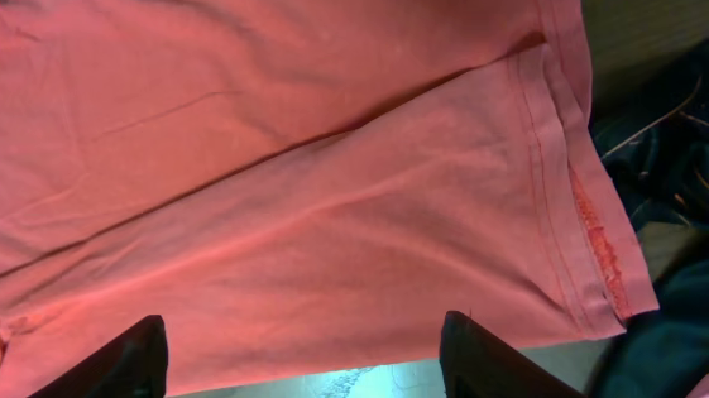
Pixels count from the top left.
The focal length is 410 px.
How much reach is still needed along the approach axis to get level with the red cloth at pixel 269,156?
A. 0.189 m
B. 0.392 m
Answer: A.
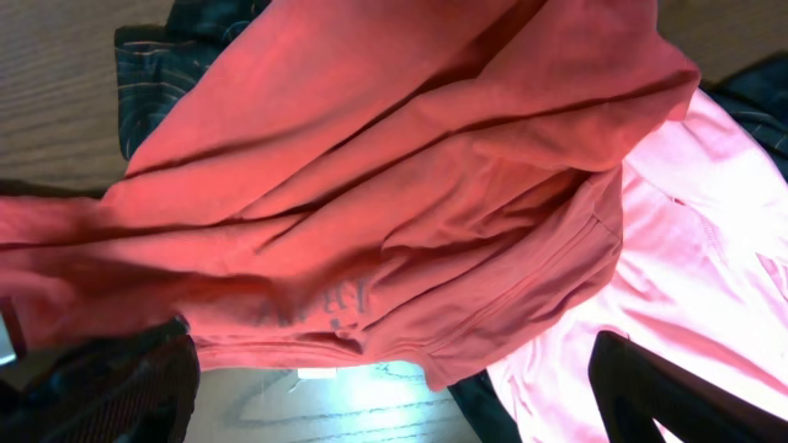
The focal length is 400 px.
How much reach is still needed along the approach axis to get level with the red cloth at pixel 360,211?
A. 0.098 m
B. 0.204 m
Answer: B.
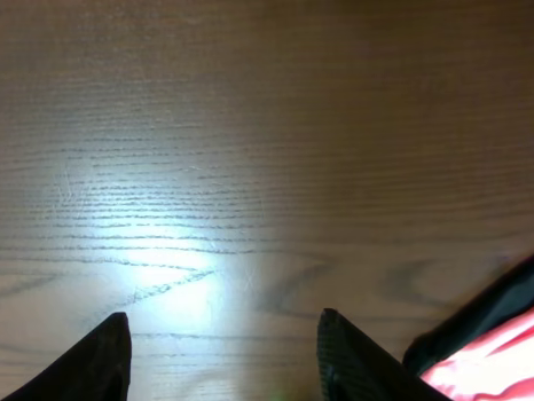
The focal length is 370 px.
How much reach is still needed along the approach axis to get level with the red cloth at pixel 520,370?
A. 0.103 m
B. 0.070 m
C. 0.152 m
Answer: C.
